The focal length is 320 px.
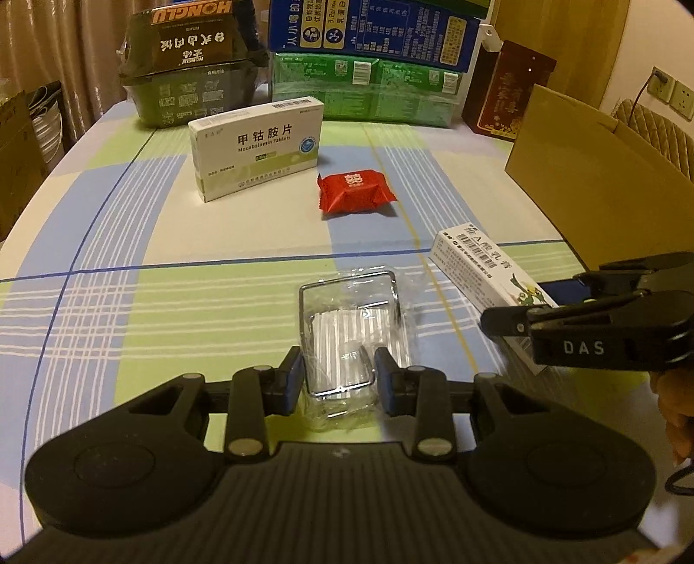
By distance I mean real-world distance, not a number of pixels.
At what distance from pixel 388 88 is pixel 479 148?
0.155m

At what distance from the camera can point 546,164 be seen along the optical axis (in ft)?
0.972

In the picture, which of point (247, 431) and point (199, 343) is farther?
point (199, 343)

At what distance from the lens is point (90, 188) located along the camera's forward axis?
0.876 ft

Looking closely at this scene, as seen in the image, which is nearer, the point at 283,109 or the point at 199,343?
the point at 199,343

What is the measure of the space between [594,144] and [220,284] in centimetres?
35.1

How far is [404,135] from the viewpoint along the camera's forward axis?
0.403 m

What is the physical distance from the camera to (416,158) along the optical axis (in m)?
0.359

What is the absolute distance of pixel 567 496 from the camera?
0.037 metres

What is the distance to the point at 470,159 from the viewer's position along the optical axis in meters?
0.381

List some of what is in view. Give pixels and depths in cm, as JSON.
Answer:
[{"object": "red snack packet", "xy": [356, 191], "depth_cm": 25.9}]

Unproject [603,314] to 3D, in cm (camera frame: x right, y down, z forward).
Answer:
(11.7, 1.7, 10.9)

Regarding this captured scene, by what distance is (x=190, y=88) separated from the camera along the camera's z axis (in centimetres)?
32.8

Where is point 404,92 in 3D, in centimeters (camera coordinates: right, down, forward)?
(8.7, -24.9, 38.3)

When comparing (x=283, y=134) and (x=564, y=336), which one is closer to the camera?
(x=564, y=336)

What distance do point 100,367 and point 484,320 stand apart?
24.5 centimetres

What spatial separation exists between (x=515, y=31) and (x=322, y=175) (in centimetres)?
62.1

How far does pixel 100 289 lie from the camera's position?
0.191 metres
